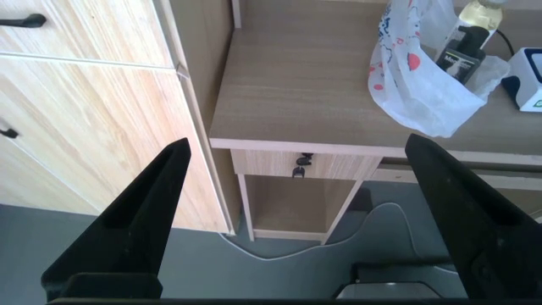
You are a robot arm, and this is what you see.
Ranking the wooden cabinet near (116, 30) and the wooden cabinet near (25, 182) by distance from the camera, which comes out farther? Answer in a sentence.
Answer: Between the wooden cabinet near (25, 182) and the wooden cabinet near (116, 30), the one that lies farther from the camera is the wooden cabinet near (25, 182).
